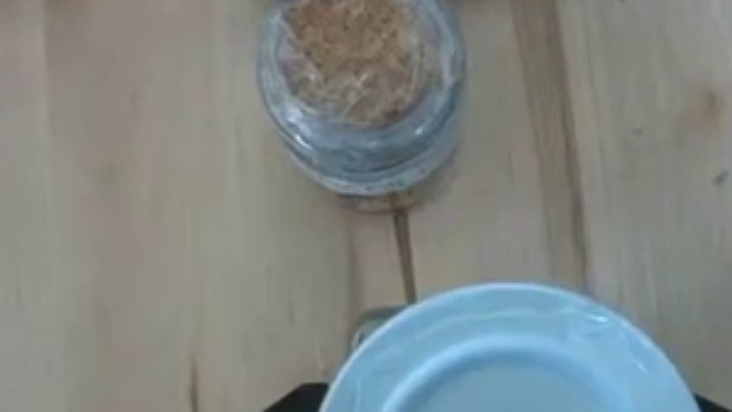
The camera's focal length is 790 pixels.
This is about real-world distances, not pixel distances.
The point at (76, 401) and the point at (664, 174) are 6 inches apart.
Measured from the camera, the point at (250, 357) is 8 inches away.
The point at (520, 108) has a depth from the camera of 8 inches.
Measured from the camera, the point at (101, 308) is 8 inches away.
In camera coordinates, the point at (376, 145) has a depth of 6 inches.
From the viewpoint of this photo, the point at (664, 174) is 8 inches away.
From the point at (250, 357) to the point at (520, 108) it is 4 inches.
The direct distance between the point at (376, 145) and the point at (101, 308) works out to 4 inches.
